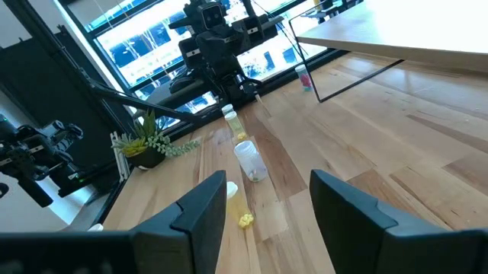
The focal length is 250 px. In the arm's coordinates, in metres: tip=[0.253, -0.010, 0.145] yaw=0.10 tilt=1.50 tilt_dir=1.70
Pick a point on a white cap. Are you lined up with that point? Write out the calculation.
White cap: at (232, 187)
Spot straight below the gripper: below the image
Offset right in the image ~ -0.078 m
Offset up in the image ~ 0.155 m
Image right, in the arm's axes = (cos(yaw), sin(yaw)) = (cos(0.10), sin(0.10)) = (0.995, 0.100)
Image up, in the arm's axes = (-sin(yaw), cos(yaw)) = (-0.100, 0.995)
Move = offset right * image right + offset up * image up = -0.078 * (0.995, 0.100) + 0.155 * (-0.100, 0.995) = (-0.093, 0.146) m
Goal = tip + move = (0.253, -0.010) + (-0.093, 0.146) = (0.160, 0.136) m
Length of the move = sqrt((-0.093)**2 + 0.146**2) = 0.173 m
Lined up (within 0.02 m)? 0.173 >= 0.02, so no
